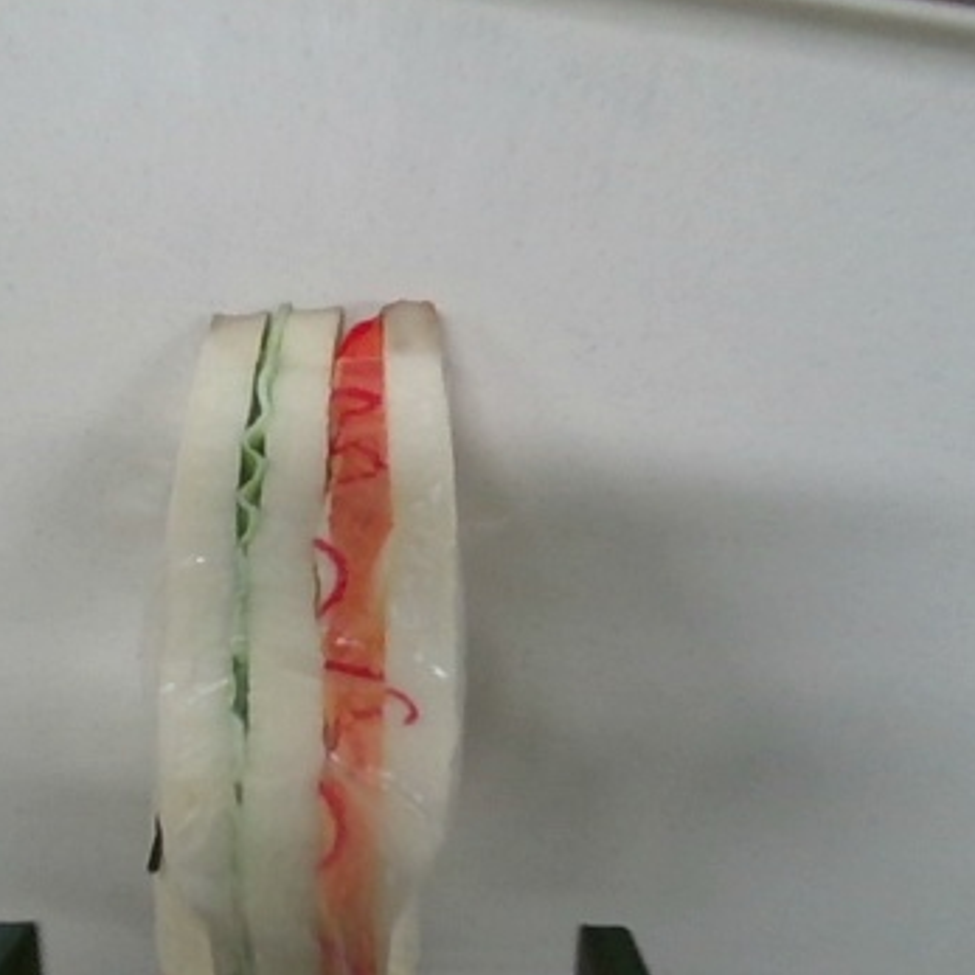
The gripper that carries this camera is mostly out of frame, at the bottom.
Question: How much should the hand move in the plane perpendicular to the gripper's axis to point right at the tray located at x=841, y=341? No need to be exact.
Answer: Move 11 cm to the right and 10 cm up.

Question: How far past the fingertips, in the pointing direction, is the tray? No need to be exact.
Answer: 8 cm along the approach axis.

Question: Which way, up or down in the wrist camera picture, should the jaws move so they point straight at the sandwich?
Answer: Up, in its own frame.

